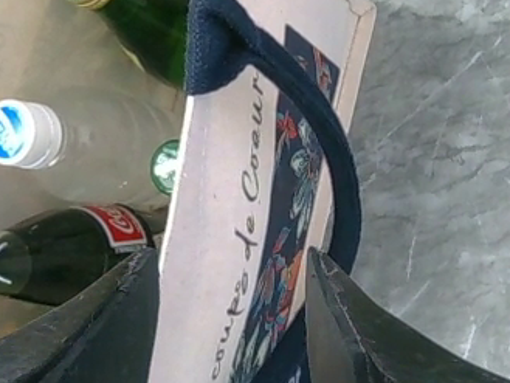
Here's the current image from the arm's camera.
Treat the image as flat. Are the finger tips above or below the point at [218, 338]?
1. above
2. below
1. above
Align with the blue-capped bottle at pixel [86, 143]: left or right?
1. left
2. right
1. left
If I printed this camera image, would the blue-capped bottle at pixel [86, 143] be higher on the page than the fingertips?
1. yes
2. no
1. yes
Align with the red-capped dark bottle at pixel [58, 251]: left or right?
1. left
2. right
1. left
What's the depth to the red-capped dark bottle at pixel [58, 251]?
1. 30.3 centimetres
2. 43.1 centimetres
1. 30.3 centimetres
